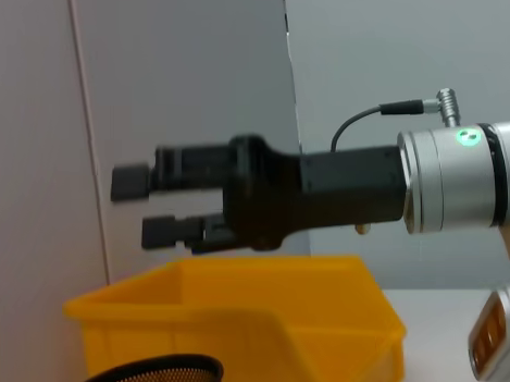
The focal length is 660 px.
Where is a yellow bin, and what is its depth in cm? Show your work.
Position in the image: (324, 305)
Edge pixels: (84, 337), (402, 337)
Size in the image = 402 - 84 = 318 px
True size ≈ 24.1 cm
Depth = focal length * true size / size in the image = 660 * 24.1 / 318 = 50.0 cm
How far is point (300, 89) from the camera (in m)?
0.942
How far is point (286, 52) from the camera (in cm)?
92.3
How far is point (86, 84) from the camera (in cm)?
56.0
